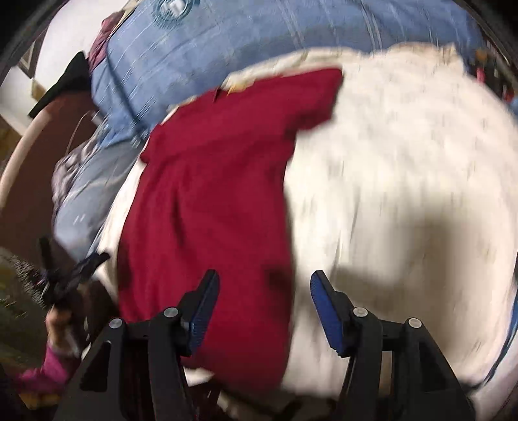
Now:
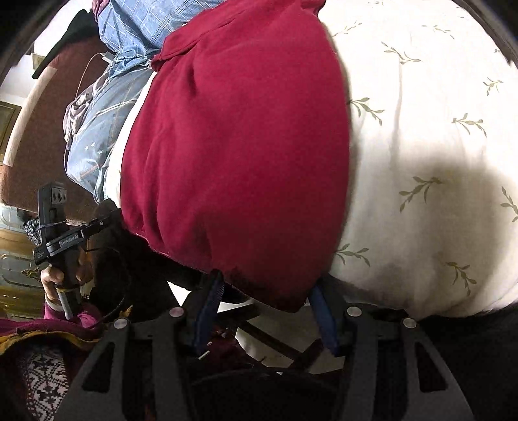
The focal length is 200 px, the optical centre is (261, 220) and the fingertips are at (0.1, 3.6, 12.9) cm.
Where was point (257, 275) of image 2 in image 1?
[233, 373]
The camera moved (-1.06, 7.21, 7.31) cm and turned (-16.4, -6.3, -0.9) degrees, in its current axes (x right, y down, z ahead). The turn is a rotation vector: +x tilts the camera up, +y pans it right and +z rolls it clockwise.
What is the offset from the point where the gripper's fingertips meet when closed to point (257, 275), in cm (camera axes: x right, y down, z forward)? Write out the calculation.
In image 1: (233, 373)
Lens distortion: too large to triangulate
Estimated depth ≈ 11.0 cm
Right of the camera = (x - centre x) × depth / focal length = (257 - 261) × 11.0 / 200 = -0.2 cm
Down from the camera = (y - centre y) × depth / focal length = (275 - 220) × 11.0 / 200 = 3.0 cm
Offset = (right, down, depth) - fingertips = (-0.2, 3.0, 11.0) - (0.1, 3.6, 12.9) = (-0.3, -0.6, -1.9) cm
Between the fingers? maybe
